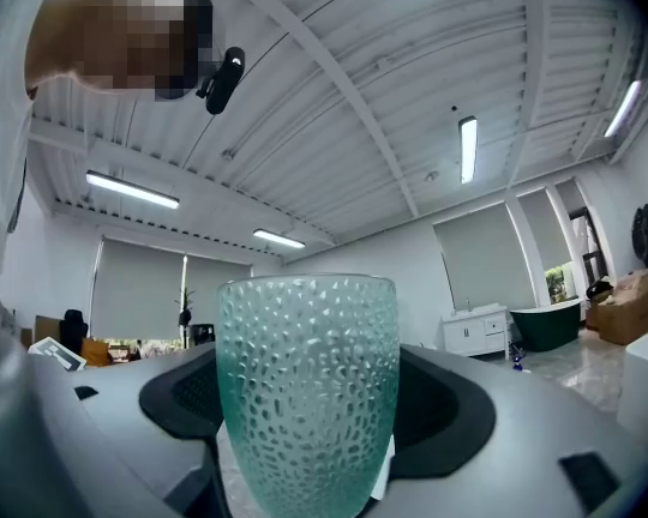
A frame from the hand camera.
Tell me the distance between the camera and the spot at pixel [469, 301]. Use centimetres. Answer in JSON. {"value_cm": 269}
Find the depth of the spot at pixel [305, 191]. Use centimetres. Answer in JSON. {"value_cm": 248}
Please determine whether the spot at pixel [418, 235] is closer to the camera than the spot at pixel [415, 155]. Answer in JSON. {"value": false}
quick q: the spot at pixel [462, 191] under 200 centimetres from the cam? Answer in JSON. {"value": false}
